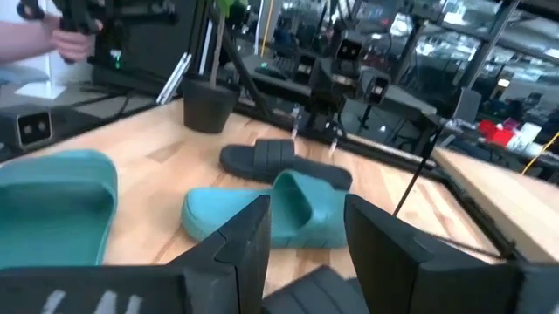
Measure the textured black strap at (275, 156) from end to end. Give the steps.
Actual size ≈ 6.5 cm
Edge pixels: (254, 156), (293, 156)
Size in pixels = 293 - 254 = 39 px
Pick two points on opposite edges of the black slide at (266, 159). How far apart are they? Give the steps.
Actual size ≈ 22.7 cm
Edge pixels: (220, 155), (338, 167)
Size in pixels = √((338 - 220)² + (167 - 155)²) = 119 px
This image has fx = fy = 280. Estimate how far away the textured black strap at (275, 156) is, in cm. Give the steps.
Distance from the camera = focal length × actual size / size in pixels = 280 × 6.5 / 39 = 46.7 cm
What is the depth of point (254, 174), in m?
0.466
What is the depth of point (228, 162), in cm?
46.4
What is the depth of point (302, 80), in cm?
57.5
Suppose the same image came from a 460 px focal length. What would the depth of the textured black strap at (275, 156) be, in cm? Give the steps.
Distance from the camera = focal length × actual size / size in pixels = 460 × 6.5 / 39 = 76.7 cm
